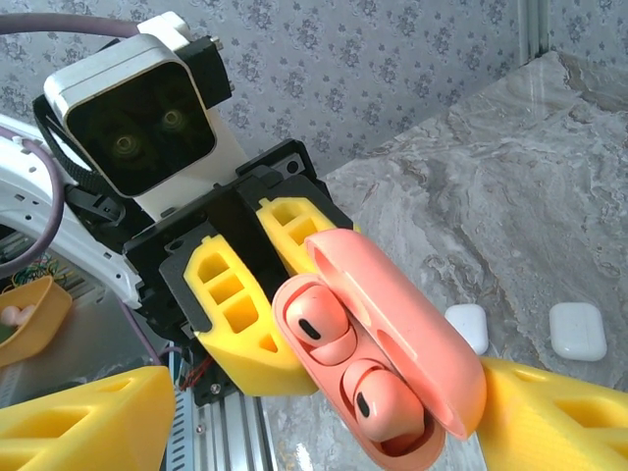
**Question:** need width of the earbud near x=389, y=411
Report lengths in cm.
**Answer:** 1.9 cm.

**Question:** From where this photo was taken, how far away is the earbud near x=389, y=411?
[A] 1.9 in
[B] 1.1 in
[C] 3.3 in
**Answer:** [C]

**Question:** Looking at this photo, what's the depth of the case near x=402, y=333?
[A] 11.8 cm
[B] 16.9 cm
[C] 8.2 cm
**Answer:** [C]

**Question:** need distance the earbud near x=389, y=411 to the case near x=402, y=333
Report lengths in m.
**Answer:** 0.018 m.

